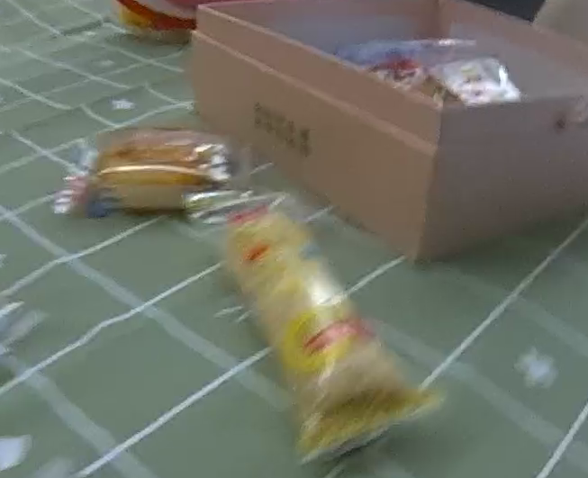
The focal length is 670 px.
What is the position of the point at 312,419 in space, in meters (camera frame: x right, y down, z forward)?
(0.005, 0.050, 0.183)

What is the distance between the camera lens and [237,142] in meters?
0.368

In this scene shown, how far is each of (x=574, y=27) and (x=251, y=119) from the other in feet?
2.167

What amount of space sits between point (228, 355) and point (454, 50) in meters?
0.274

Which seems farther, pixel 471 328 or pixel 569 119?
pixel 569 119

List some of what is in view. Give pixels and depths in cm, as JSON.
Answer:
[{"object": "long yellow snack", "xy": [317, 330], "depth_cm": 20.1}, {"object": "wrapped bun", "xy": [153, 171], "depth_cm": 29.1}]

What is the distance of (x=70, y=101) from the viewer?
1.396 ft

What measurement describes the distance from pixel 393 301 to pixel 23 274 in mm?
145

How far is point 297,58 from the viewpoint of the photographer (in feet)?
1.008

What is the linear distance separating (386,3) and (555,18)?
507 mm

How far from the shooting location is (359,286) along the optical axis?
10.19 inches

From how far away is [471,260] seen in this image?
0.279 metres

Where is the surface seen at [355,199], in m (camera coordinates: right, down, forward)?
(0.027, -0.018, 0.298)

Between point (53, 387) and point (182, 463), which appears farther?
point (53, 387)

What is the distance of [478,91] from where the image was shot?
371 millimetres

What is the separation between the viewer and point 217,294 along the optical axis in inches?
9.80

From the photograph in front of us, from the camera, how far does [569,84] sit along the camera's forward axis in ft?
1.312

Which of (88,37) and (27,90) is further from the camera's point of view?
(88,37)
